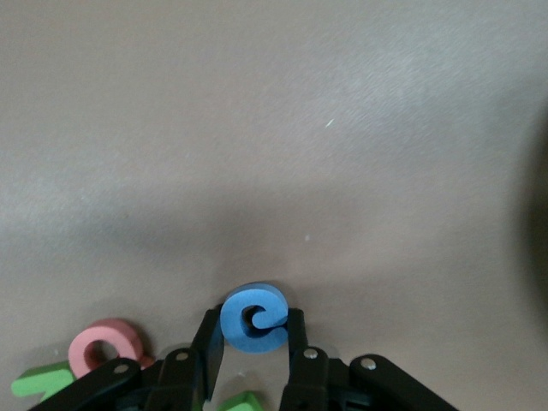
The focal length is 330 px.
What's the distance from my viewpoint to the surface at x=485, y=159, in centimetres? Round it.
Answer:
15 cm.
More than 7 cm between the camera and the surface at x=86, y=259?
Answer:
Yes.
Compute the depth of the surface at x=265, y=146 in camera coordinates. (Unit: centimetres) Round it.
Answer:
15 cm.
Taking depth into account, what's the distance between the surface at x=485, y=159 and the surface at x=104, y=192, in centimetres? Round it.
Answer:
18 cm.
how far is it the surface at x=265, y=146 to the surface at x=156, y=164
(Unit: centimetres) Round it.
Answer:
5 cm.
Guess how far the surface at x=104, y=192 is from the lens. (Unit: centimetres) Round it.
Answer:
15 cm.
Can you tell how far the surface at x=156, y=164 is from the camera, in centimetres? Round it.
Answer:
15 cm.
